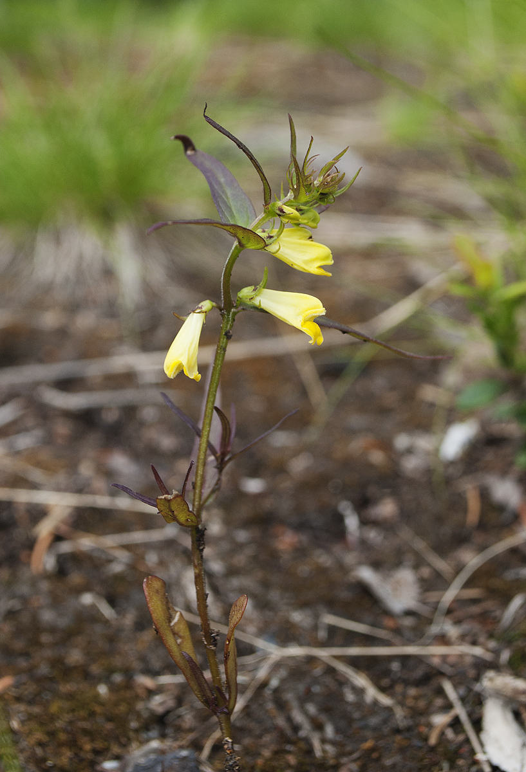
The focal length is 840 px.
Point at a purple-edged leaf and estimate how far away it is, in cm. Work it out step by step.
Pixel: (375, 341)
Endpoints: (313, 320), (451, 358)
Size in pixels = √((451 - 313)² + (358 - 320)²) = 143 px
Physical size ≈ 2.1 cm
Distance = focal length · physical size / size in pixels = 840 · 2.1 / 143 = 12.3 cm
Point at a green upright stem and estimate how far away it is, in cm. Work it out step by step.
Pixel: (199, 482)
Endpoints: (223, 733), (234, 246)
Size in pixels = √((234 - 223)² + (733 - 246)²) = 487 px
Physical size ≈ 7.2 cm
Distance = focal length · physical size / size in pixels = 840 · 7.2 / 487 = 12.4 cm
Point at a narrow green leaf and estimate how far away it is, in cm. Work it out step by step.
Pixel: (167, 632)
Endpoints: (147, 578), (207, 707)
Size in pixels = √((207 - 147)² + (707 - 578)²) = 142 px
Physical size ≈ 2.1 cm
Distance = focal length · physical size / size in pixels = 840 · 2.1 / 142 = 12.4 cm
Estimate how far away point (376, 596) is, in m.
0.186
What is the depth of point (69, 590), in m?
0.185
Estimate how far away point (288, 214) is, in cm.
11.3
